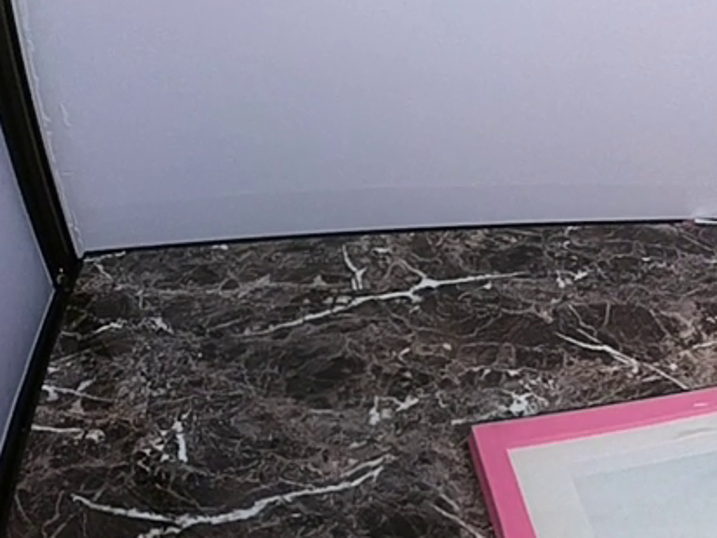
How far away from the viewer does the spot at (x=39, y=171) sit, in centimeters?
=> 54.7
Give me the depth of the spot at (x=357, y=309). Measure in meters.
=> 0.540
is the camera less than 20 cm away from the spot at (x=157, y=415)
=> No.
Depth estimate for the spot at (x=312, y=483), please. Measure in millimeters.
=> 396
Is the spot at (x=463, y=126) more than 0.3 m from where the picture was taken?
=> Yes.
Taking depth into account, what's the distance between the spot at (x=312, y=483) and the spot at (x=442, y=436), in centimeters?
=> 10.4
